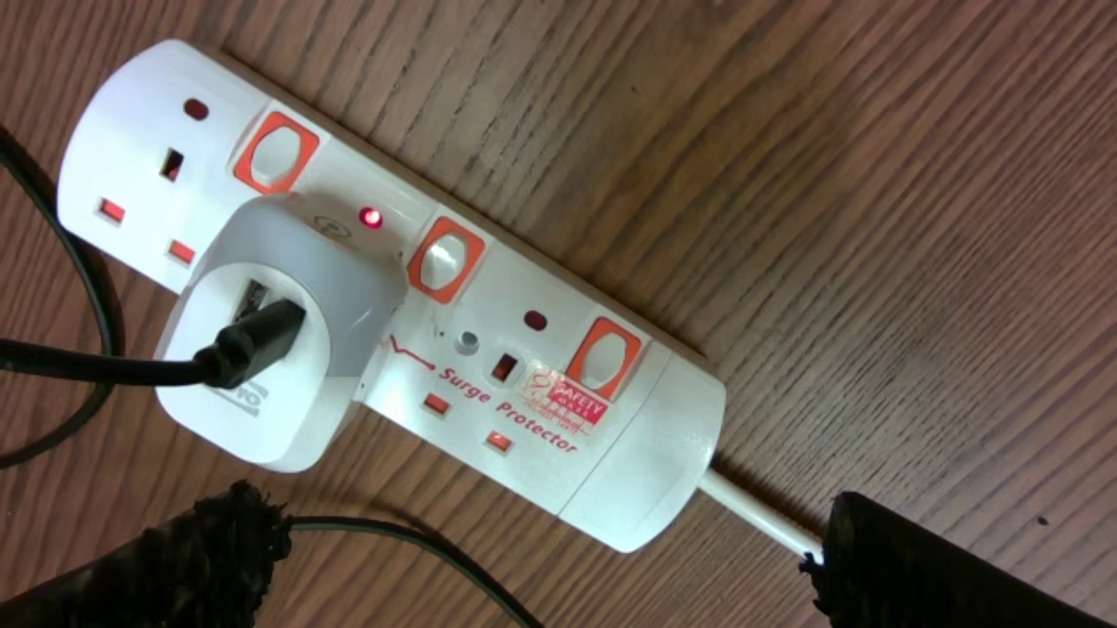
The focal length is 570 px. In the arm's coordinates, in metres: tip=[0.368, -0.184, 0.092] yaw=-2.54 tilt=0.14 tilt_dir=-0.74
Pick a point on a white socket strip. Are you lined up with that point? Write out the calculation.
White socket strip: pixel (520, 372)
Where the gripper would land: (563, 360)
Error right in the image ≈ -0.012 m
Error up in the image ≈ -0.004 m
Image right, in the arm's axes = (cos(yaw), sin(yaw)) = (cos(-2.54), sin(-2.54)) = (-0.824, -0.566)
Image up, in the arm's axes = (-sin(yaw), cos(yaw)) = (0.566, -0.824)
Move = error right × image right + error up × image up = -0.012 × (-0.824, -0.566) + (-0.004) × (0.566, -0.824) = (0.008, 0.010) m
Goal = tip + move = (0.368, -0.184) + (0.008, 0.010) = (0.376, -0.174) m
Distance to move = √(0.008² + 0.010²) = 0.013 m
Lined up (within 0.02 m)? 0.013 < 0.02, so yes
